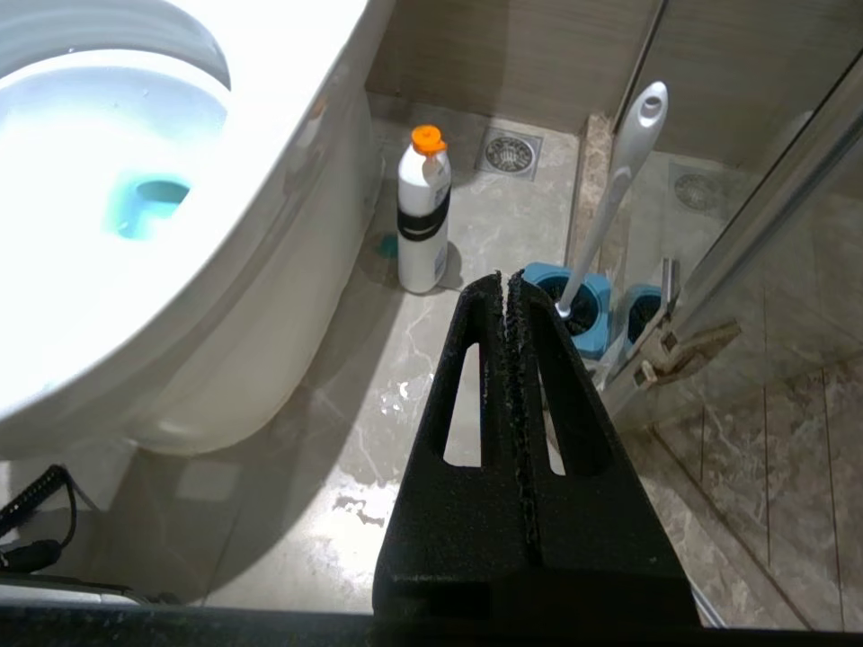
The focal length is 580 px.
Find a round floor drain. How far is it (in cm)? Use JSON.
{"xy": [506, 151], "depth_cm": 92.8}
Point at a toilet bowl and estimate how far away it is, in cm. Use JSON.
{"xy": [127, 155], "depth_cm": 58.0}
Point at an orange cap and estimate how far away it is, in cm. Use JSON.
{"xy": [427, 133], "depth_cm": 57.8}
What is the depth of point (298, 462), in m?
0.675
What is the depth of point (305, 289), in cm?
65.7
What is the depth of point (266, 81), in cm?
43.4
